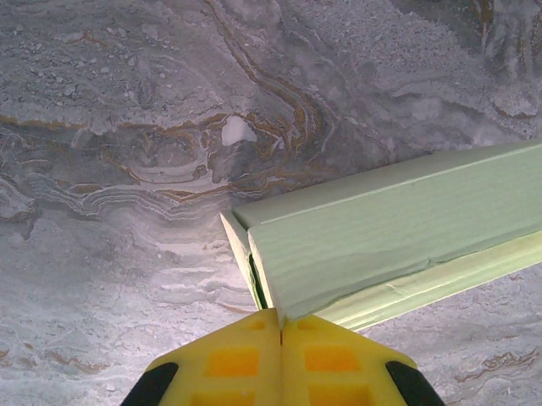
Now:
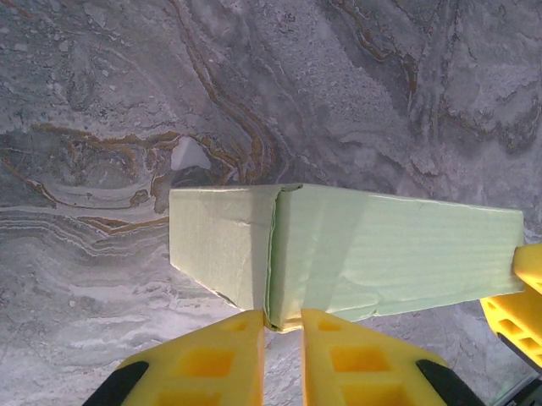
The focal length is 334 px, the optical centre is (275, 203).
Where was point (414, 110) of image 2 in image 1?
[492, 44]
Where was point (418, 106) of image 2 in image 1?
[498, 38]
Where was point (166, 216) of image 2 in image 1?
[222, 185]
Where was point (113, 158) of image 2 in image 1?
[175, 142]
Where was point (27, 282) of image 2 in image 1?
[128, 240]
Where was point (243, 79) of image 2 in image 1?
[279, 55]
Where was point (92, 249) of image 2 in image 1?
[169, 214]
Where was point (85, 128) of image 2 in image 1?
[153, 122]
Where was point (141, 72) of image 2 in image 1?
[189, 68]
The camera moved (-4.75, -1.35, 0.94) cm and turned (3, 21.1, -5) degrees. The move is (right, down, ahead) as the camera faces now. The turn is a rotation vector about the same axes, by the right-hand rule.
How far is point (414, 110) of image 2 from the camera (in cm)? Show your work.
Match in image 1: (492, 44)
Lens distortion: small
Corrected for the turn = (492, 44) rotated by (-3, -21.1, 5) degrees = (353, 98)
Disparity in x = 353 − 414 = -61 px
Pixels from centre = 353 − 275 = 78 px
Depth = (focal length × move right − pixels from centre × move ahead) / disparity = (334 × (-4.75) − 78 × 0.94) / (-61) = (-1586.5 − 73.32) / (-61) = -1659.82 / (-61) = 27.2 cm
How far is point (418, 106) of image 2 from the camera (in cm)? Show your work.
Match in image 1: (498, 38)
Lens distortion: small
Corrected for the turn = (498, 38) rotated by (-3, -21.1, 5) degrees = (357, 94)
Disparity in x = 357 − 418 = -61 px
Pixels from centre = 357 − 275 = 82 px
Depth = (focal length × move right − pixels from centre × move ahead) / disparity = (334 × (-4.75) − 82 × 0.94) / (-61) = (-1586.5 − 77.08) / (-61) = -1663.58 / (-61) = 27.3 cm
